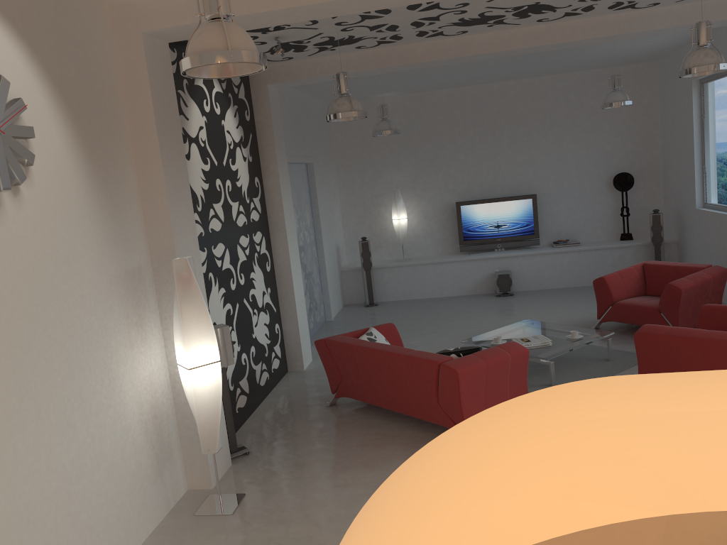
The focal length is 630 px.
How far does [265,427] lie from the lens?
582 centimetres

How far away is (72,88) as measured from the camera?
3753mm

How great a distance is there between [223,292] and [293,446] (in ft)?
4.99

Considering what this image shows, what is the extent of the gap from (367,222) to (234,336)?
5.81m

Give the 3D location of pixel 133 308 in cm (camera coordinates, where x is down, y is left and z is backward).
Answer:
(24, 154, -421)

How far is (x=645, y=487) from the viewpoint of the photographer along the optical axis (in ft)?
2.74

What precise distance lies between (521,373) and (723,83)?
18.0ft

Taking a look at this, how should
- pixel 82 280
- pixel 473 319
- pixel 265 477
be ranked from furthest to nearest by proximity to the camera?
pixel 473 319
pixel 265 477
pixel 82 280

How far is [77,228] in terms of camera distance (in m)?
3.69

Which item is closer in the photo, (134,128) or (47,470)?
(47,470)

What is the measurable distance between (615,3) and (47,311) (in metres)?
5.43

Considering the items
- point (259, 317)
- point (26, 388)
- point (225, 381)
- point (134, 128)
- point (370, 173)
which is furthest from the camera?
point (370, 173)

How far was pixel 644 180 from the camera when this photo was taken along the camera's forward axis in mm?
10545

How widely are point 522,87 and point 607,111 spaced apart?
1452mm

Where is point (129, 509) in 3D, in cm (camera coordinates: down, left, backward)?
(149, 147, -397)

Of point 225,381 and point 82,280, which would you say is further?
point 225,381

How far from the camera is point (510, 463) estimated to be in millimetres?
1030

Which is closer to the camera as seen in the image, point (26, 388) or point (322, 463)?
point (26, 388)

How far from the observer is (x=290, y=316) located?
290 inches

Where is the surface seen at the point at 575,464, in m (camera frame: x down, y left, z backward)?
(0.29, -0.32, -0.94)

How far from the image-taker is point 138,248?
171 inches

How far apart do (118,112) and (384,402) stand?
10.3ft

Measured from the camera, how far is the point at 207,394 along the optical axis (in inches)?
168
